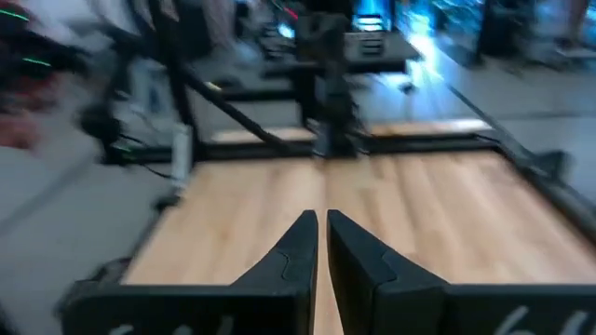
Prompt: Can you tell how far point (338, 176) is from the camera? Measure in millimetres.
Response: 661

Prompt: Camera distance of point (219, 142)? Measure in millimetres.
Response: 839

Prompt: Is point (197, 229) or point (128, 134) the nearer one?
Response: point (197, 229)

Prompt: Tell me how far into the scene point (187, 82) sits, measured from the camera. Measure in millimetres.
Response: 665

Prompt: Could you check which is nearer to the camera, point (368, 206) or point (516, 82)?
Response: point (368, 206)

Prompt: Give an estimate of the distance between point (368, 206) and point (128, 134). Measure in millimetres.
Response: 662

